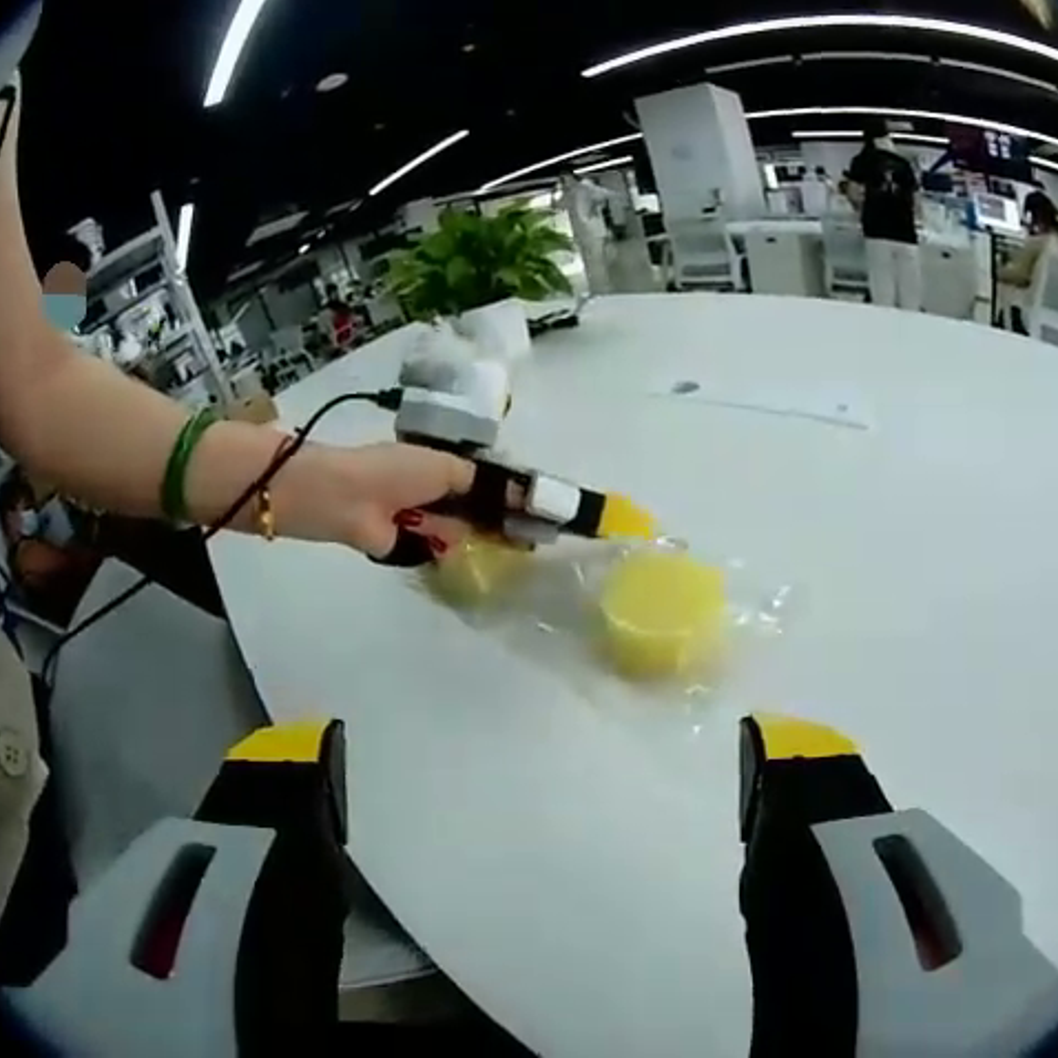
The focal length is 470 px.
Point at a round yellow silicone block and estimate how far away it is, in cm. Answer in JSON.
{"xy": [662, 598], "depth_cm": 26.7}
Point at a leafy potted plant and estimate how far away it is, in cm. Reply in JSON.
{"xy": [472, 271], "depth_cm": 72.5}
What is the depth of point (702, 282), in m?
2.92
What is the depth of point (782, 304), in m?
0.83
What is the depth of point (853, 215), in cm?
193.6
